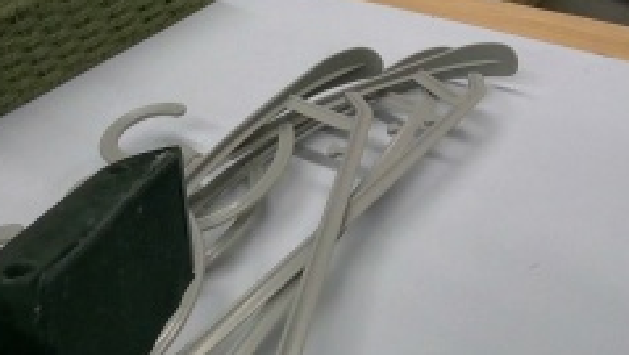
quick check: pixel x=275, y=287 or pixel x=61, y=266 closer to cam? pixel x=61, y=266
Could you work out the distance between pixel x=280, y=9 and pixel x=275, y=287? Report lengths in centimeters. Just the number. 35.2
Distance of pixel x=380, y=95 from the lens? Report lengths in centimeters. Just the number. 39.6
